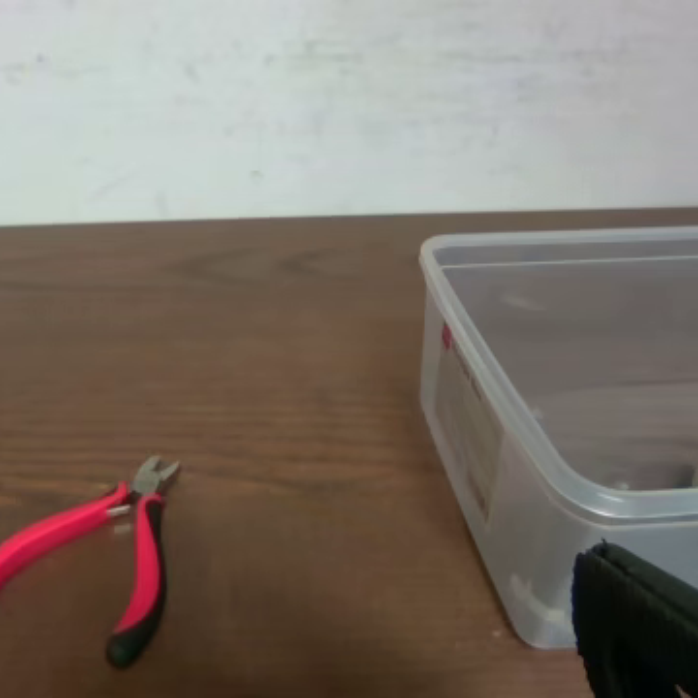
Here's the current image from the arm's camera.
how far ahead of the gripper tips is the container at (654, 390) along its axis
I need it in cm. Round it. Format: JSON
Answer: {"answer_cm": 25}
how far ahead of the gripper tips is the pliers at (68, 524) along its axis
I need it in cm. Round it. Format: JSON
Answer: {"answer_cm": 15}
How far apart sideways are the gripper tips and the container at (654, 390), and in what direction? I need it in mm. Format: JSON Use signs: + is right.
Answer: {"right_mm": 227}
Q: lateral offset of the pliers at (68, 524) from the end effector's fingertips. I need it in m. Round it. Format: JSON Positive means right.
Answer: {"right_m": -0.09}
